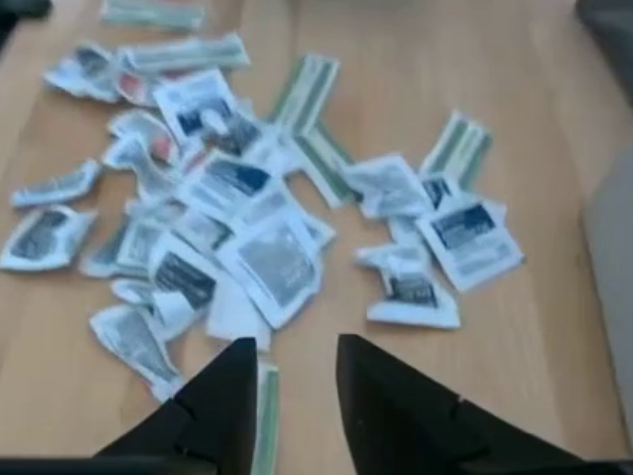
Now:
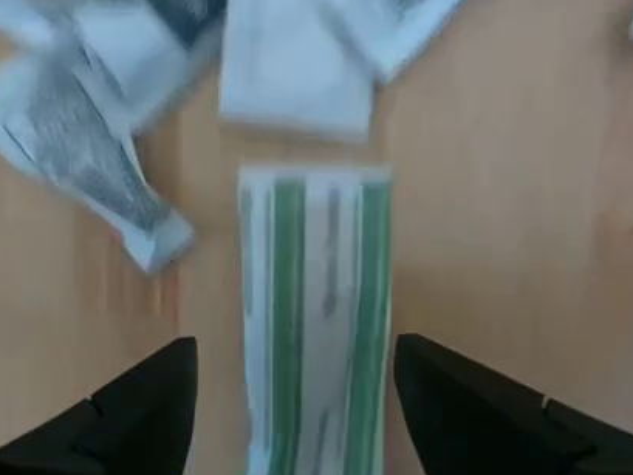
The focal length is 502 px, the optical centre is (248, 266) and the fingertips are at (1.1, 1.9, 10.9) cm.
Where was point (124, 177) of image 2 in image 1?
[158, 358]
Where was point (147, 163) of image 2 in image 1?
[170, 353]
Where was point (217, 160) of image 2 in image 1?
[202, 354]
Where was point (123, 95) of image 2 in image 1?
[164, 324]
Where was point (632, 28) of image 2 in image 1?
[369, 316]
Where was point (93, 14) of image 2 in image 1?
[159, 293]
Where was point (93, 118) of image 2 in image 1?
[148, 333]
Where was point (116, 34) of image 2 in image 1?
[167, 301]
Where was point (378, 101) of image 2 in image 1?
[273, 336]
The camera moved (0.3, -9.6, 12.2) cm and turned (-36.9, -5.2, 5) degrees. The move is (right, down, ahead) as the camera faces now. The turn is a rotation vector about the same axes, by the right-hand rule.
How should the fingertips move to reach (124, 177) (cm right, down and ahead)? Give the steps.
In image 1: (158, 358)
Lens distortion: small
Corrected for the turn = (158, 358) rotated by (36.9, 5.2, -5) degrees = (193, 23)
Shift in y = 23 − 177 = -154 px
Pixels from centre = 23 − 266 = -243 px
Depth = (focal length × move down − pixels from centre × move ahead) ÷ shift = (502 × (-9.6) − (-243) × 12.2) ÷ (-154) = (-4819.2 − (-2964.6)) ÷ (-154) = -1854.6 ÷ (-154) = 12.0 cm
Right of the camera = (x − centre x) × depth ÷ focal length = (124 − 248) × 12.0 ÷ 502 = -3.0 cm
Down from the camera = (y − centre y) × depth ÷ focal length = (177 − 266) × 12.0 ÷ 502 = -2.1 cm
Offset = (right, down, depth) − fingertips = (-3.0, -2.1, 12.0) − (1.1, 1.9, 10.9) = (-4.1, -4.0, 1.1) cm
Would closing now pinch that exact spot? no
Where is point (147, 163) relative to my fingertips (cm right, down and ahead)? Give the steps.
In image 1: (170, 353)
Lens distortion: small
Corrected for the turn = (170, 353) rotated by (36.9, 5.2, -5) degrees = (205, 16)
Shift in y = 16 − 163 = -147 px
Pixels from centre = 16 − 266 = -250 px
Depth = (focal length × move down − pixels from centre × move ahead) ÷ shift = (502 × (-9.6) − (-250) × 12.2) ÷ (-147) = (-4819.2 − (-3050)) ÷ (-147) = -1769.2 ÷ (-147) = 12.0 cm
Right of the camera = (x − centre x) × depth ÷ focal length = (147 − 248) × 12.0 ÷ 502 = -2.4 cm
Down from the camera = (y − centre y) × depth ÷ focal length = (163 − 266) × 12.0 ÷ 502 = -2.5 cm
Offset = (right, down, depth) − fingertips = (-2.4, -2.5, 12.0) − (1.1, 1.9, 10.9) = (-3.5, -4.4, 1.1) cm
Would closing now pinch that exact spot? no
